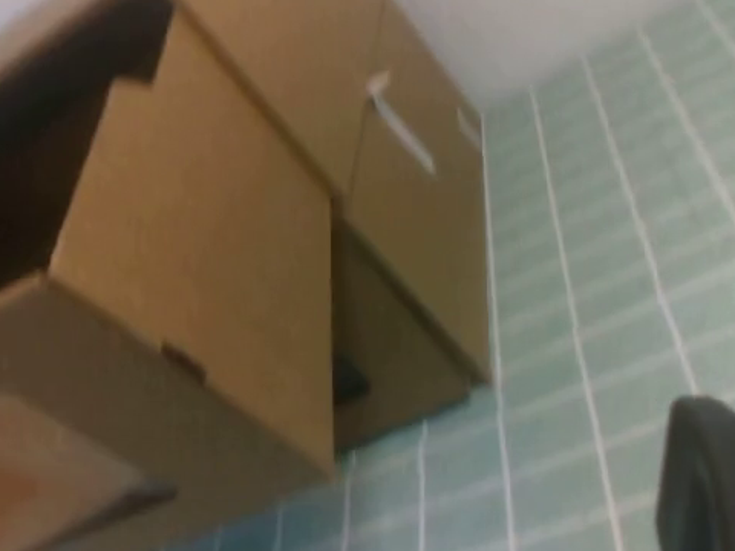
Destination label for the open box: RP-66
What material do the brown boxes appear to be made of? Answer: Cardboard.
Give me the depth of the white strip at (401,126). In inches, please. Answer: The camera sees the white strip at (401,126) at a depth of 20.4 in.
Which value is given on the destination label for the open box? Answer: The destination label gives the value RP-66.
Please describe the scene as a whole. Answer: Brown boxes, at least one of which is open, occupy the left and upper part of a tilted, somewhat blurry view. They rest on a pale green surface crossed by white grid lines. A dark object protrudes into view at the lower right edge.
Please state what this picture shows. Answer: The picture shows brown cardboard boxes on a pale green surface marked with a grid of white lines.
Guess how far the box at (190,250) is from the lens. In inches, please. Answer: The picture puts the box at (190,250) at a depth of 11.4 in.
